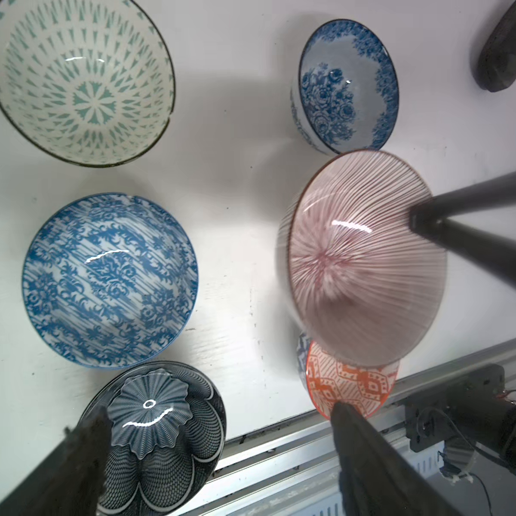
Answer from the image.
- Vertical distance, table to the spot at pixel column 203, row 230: 0.0 centimetres.
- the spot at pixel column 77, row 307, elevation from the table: 2.0 centimetres.
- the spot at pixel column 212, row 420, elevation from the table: 4.8 centimetres.
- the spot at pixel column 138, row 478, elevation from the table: 3.5 centimetres.
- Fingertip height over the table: 18.9 centimetres.
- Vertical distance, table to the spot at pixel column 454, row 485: 0.0 centimetres.
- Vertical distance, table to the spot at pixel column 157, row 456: 2.5 centimetres.
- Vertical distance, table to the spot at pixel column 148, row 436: 1.6 centimetres.
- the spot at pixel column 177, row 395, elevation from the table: 1.8 centimetres.
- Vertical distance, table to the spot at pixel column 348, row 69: 2.7 centimetres.
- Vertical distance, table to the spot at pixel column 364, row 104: 2.7 centimetres.
